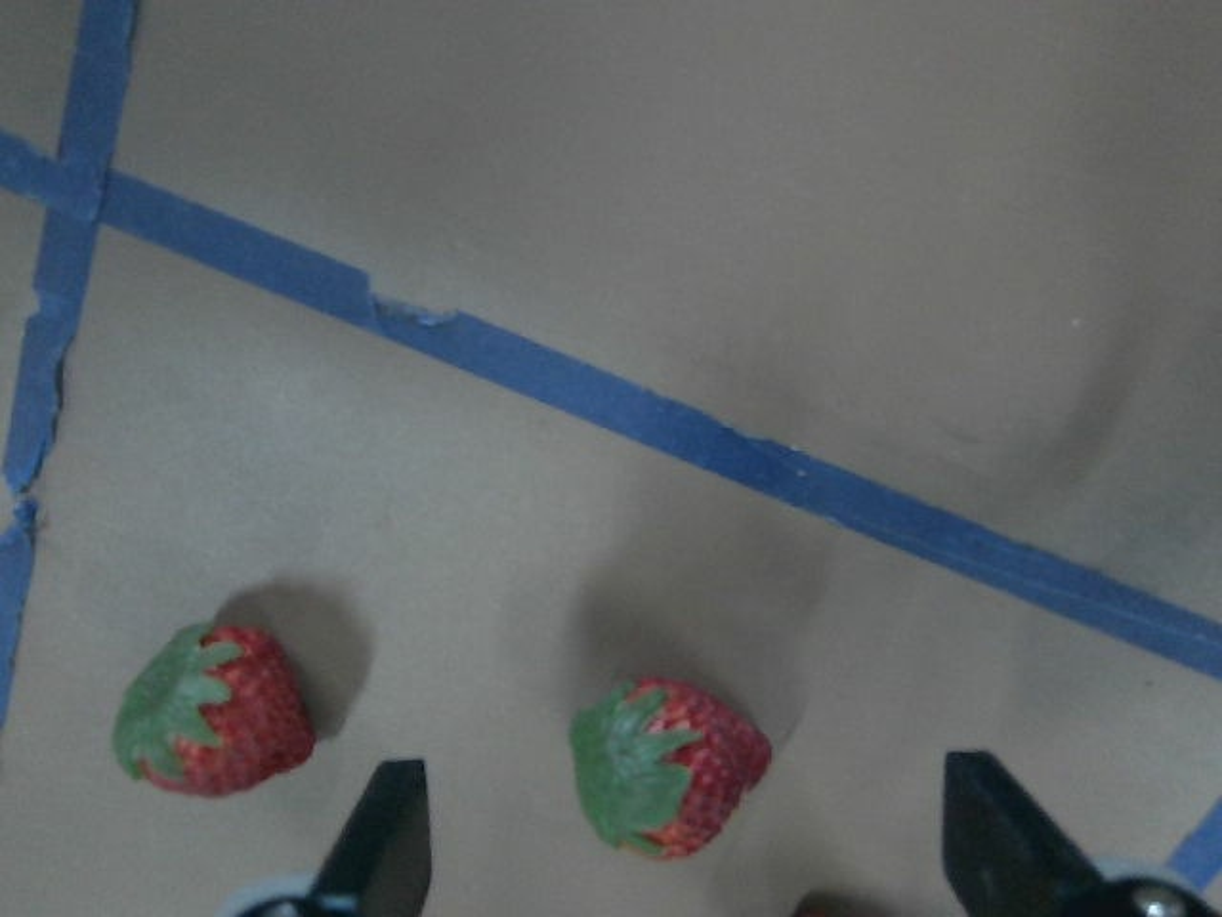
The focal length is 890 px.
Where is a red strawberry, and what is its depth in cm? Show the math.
Position in the image: (214, 721)
Opposite edges: (177, 635), (231, 792)
Size in the image = sqrt((231 - 177)^2 + (792 - 635)^2) = 166 px
True size: about 3.1 cm
Distance = focal length * true size / size in the image = 890 * 3.1 / 166 = 16.6 cm
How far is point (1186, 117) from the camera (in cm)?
13.5
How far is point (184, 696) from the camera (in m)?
0.156
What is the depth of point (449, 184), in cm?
14.9
